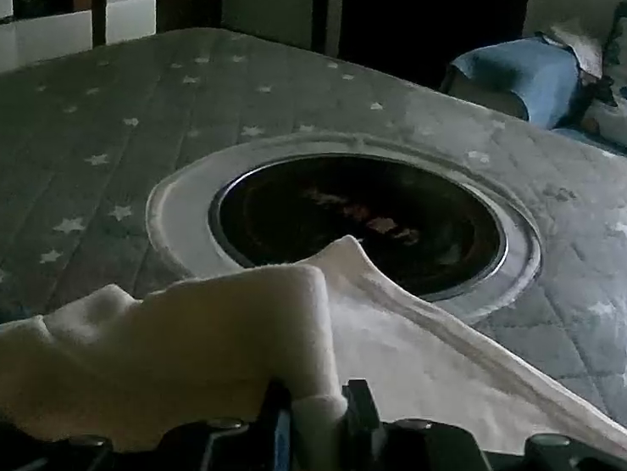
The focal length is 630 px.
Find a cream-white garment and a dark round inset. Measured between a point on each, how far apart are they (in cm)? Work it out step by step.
Cream-white garment: at (119, 368), depth ≈ 20.0 cm
Dark round inset: at (421, 227), depth ≈ 49.0 cm
Difference across the image ≈ 15.8 cm
Depth difference = 49.0 − 20.0 = 29.0 cm
Distance = √(difference across the image² + depth difference²) = √(15.8² + 29.0²) = 33.0 cm
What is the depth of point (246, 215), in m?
0.484
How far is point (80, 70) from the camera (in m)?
0.765
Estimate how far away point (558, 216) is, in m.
0.519
